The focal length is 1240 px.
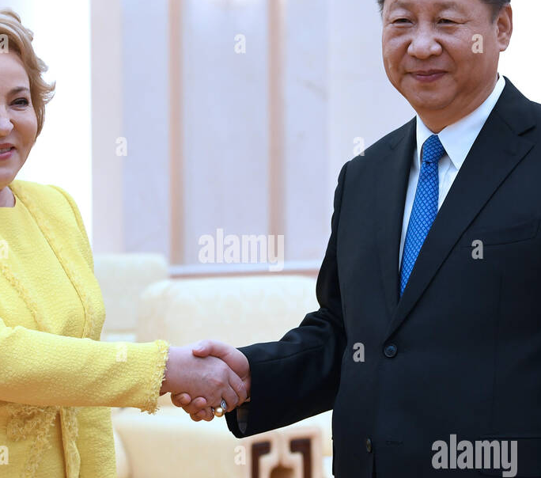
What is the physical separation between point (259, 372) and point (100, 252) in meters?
4.23

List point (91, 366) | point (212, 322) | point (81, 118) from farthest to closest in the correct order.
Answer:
1. point (81, 118)
2. point (212, 322)
3. point (91, 366)

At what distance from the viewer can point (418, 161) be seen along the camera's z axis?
2.07 meters

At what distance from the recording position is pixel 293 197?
7.09m

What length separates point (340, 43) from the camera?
7.26 metres

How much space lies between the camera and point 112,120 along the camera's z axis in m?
6.44

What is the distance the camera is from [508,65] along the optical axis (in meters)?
7.81

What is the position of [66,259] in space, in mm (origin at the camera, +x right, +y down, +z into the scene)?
(-329, 34, 2001)

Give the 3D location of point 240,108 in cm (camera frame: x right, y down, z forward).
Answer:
(-17, -73, 701)

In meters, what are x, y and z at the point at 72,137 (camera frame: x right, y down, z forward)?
(-1.03, -0.53, 6.45)

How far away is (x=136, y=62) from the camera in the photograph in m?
6.70

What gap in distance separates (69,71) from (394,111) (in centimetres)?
200

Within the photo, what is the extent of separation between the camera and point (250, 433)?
226 cm

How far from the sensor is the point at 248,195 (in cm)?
702

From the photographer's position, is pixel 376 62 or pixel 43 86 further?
pixel 376 62

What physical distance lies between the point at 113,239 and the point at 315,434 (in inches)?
95.6

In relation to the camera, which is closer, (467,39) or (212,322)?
(467,39)

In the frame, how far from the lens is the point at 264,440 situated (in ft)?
13.8

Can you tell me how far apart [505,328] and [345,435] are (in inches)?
12.5

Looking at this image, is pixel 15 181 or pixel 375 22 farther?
pixel 375 22

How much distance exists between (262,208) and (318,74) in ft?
2.73

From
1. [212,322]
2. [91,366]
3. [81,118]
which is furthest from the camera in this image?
[81,118]

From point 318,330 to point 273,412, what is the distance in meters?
0.18
